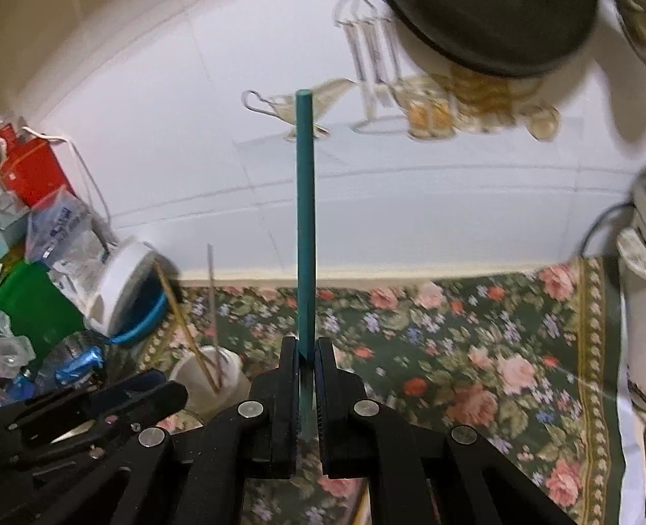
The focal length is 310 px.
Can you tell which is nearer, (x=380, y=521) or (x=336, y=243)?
(x=380, y=521)

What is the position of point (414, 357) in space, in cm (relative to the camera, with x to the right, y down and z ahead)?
(12.0, 12.2, 38.6)

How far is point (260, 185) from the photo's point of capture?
41.3cm

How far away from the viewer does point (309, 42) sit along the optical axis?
0.275m

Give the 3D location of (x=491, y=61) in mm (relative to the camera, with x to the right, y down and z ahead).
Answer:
(156, -181, 211)

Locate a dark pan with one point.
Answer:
(478,0)

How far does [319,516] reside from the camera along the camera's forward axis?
25.2 cm

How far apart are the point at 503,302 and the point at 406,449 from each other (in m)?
0.369

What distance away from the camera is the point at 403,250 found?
43.2 centimetres

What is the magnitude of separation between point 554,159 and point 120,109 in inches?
23.44

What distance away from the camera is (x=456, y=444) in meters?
0.066

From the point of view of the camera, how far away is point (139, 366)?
467 mm

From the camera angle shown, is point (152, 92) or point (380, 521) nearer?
point (380, 521)

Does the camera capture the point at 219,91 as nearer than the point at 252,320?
Yes

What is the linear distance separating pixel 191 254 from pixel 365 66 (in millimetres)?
433

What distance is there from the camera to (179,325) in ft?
1.741

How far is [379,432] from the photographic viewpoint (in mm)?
71

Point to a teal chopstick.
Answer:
[306, 219]

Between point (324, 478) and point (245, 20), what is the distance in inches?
20.24
